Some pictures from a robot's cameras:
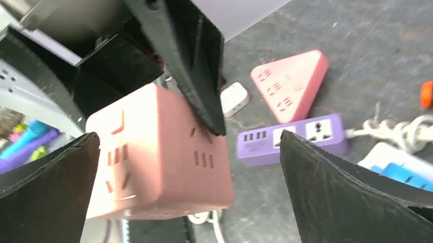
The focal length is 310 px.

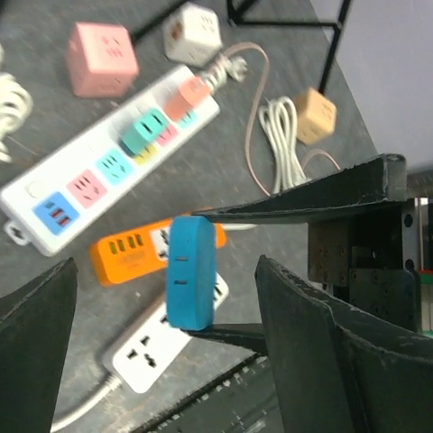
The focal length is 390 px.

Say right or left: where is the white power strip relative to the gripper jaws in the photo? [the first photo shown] right
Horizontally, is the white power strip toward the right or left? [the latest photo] left
